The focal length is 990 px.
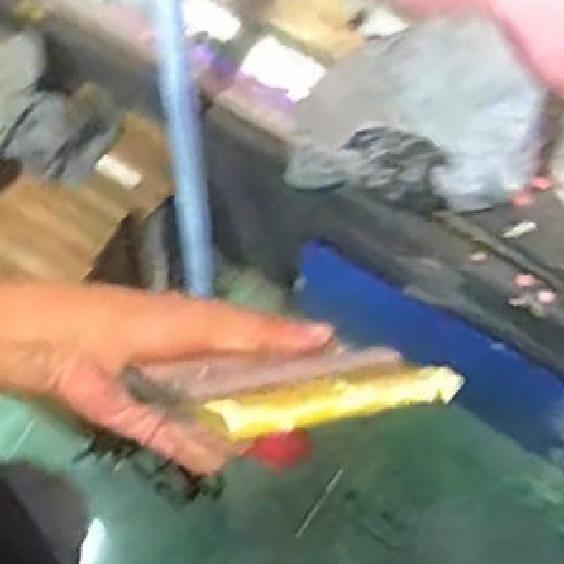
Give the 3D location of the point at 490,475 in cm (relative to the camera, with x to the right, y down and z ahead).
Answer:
(29.9, 27.7, 142.3)

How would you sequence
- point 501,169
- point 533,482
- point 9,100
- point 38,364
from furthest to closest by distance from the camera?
point 533,482
point 9,100
point 501,169
point 38,364

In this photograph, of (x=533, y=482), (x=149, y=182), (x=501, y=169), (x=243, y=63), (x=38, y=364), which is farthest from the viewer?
(x=533, y=482)

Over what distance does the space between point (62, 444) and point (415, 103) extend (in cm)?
92.2

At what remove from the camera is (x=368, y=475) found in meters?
1.45

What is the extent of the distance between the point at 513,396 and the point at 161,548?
1.805ft

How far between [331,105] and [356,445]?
82.6 cm

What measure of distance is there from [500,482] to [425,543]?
14.0 centimetres

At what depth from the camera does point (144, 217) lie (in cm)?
100.0

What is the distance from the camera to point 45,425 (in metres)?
1.43

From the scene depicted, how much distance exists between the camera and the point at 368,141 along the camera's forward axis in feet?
2.29

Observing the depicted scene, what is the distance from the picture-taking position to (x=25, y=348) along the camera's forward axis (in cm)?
47.2

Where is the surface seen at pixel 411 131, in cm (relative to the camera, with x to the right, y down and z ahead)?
(9.0, -10.6, 69.0)

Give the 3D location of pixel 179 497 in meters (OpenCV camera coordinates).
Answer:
(-0.151, 0.315, 1.449)

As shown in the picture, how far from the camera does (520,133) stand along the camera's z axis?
2.215 ft

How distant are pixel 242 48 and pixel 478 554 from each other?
91.6 cm

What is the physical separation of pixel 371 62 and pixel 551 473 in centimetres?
87.7

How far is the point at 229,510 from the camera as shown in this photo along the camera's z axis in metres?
1.45

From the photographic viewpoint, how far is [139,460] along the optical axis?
1.44m

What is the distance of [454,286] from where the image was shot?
950 millimetres

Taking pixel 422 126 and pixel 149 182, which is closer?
pixel 422 126

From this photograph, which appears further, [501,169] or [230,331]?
[501,169]

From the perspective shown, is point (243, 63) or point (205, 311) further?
point (243, 63)
